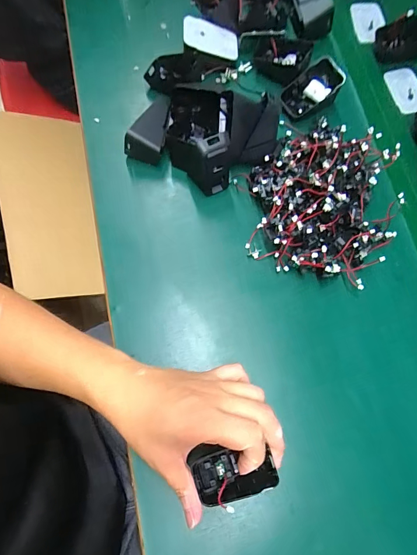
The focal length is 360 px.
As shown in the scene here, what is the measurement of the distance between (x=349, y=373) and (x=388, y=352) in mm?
46

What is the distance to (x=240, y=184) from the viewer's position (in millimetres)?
428

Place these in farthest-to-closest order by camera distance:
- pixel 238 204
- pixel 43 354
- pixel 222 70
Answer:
1. pixel 222 70
2. pixel 238 204
3. pixel 43 354

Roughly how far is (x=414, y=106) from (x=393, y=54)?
7.9 cm

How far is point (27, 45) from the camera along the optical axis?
627 mm

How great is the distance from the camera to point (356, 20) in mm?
531

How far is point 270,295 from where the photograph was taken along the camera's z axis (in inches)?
15.40

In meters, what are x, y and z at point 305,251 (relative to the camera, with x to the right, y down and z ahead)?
(0.103, -0.025, 0.384)

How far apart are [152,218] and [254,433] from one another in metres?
0.27

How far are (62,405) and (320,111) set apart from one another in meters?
0.46

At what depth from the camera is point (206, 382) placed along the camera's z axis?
31.6cm

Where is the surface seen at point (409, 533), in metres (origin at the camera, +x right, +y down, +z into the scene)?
(0.194, 0.247, 0.317)

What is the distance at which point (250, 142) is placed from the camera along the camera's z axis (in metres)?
0.42

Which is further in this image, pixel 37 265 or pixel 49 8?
pixel 37 265

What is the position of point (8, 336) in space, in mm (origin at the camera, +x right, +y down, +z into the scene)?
(-174, 53, 308)

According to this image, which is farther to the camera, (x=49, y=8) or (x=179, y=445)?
(x=49, y=8)

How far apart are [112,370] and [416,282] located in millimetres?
336

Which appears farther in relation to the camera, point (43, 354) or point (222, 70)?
point (222, 70)

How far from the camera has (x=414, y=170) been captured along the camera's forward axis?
0.44 m

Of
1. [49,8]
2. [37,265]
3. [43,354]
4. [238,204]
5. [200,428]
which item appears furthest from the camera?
[37,265]

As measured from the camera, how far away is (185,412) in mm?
274

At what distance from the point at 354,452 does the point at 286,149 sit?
33.2 centimetres

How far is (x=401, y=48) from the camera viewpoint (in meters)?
0.50
